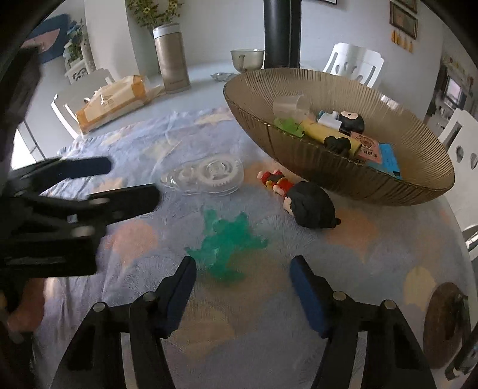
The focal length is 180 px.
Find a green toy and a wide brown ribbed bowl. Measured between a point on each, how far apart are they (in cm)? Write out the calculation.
Green toy: at (226, 238), depth ≈ 13.1 cm
Wide brown ribbed bowl: at (344, 91), depth ≈ 20.9 cm
Gap in the image plane ≈ 27.2 cm
Depth gap = 20.9 - 13.1 = 7.8 cm
Straight-line distance = sqrt(gap in the image plane^2 + depth gap^2) = sqrt(27.2^2 + 7.8^2) = 28.3 cm
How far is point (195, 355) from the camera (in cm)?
8.7
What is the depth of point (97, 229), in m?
0.062
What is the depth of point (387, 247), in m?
0.119
